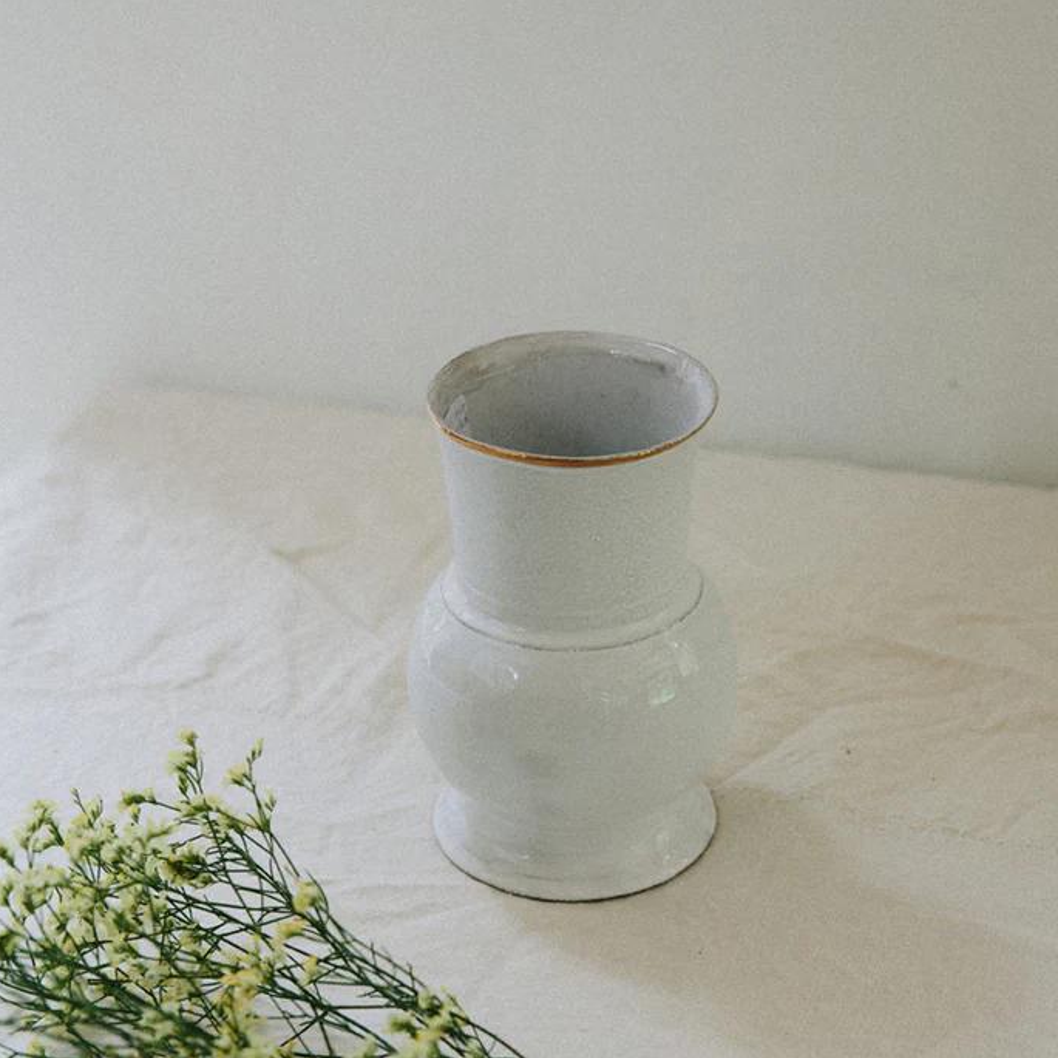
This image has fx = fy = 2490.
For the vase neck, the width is 9.1 cm.
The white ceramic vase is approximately 12.2 cm in width.
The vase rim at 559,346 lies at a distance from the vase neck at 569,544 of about 10.4 cm.
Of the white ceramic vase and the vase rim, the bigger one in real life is the white ceramic vase.
